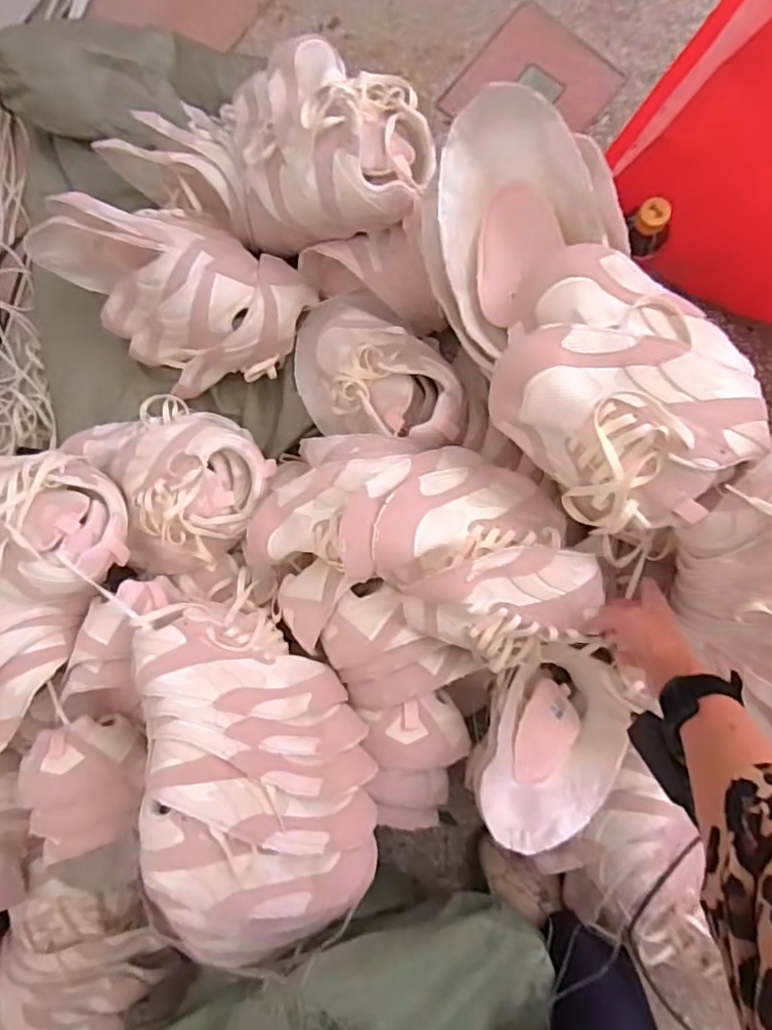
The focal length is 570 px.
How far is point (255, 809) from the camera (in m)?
0.512
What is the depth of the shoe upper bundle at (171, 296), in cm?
72.9
